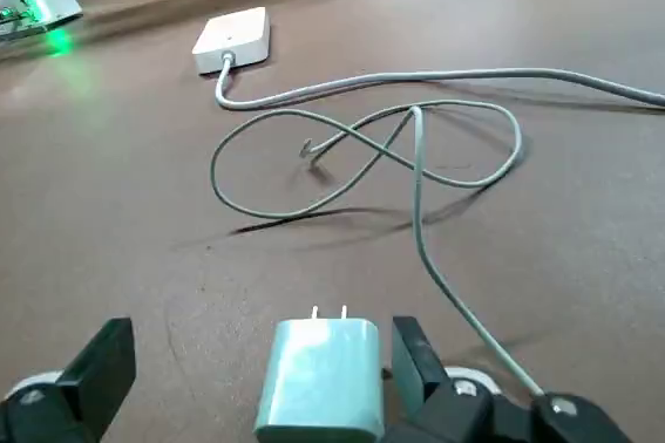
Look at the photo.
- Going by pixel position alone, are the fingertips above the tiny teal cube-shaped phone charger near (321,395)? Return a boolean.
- true
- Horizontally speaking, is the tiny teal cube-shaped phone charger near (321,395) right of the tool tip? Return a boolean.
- true
